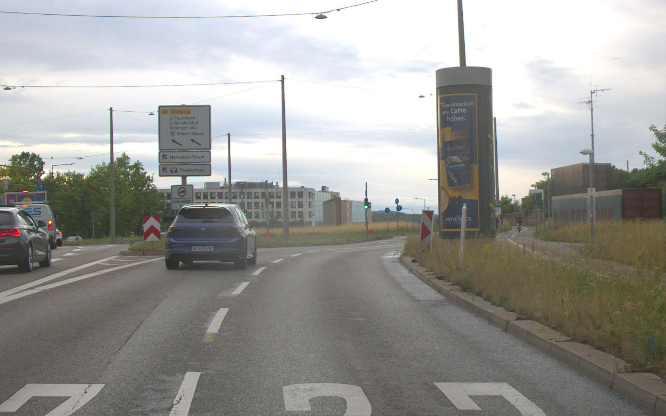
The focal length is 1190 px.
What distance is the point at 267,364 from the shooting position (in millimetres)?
11039

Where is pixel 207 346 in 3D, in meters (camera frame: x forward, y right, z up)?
(12.30, -1.28, -1.47)

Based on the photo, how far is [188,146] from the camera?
47.8m

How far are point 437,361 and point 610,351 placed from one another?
66.3 inches

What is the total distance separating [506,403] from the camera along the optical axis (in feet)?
29.5

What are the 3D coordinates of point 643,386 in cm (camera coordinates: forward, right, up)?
(912, 240, -139)

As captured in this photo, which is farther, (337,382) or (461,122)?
(461,122)

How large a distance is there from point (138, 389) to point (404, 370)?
8.10 feet

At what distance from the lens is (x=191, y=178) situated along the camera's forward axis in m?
47.8

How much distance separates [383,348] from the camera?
40.2 feet

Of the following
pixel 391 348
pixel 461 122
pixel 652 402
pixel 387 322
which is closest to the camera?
pixel 652 402

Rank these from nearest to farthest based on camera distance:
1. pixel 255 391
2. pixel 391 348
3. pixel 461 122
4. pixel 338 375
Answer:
1. pixel 255 391
2. pixel 338 375
3. pixel 391 348
4. pixel 461 122

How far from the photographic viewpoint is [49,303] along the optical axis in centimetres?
1772

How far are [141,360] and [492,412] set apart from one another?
3.97 m

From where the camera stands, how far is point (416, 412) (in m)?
8.60

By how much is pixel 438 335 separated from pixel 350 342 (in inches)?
48.7

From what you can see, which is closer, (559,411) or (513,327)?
(559,411)

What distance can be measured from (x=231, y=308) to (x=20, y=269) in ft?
28.8

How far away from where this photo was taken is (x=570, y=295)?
1364cm

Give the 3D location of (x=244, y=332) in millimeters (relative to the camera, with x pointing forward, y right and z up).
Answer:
(13654, -990, -1476)

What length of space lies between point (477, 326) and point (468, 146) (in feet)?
50.9

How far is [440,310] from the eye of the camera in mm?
16779

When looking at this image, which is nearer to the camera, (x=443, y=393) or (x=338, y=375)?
(x=443, y=393)
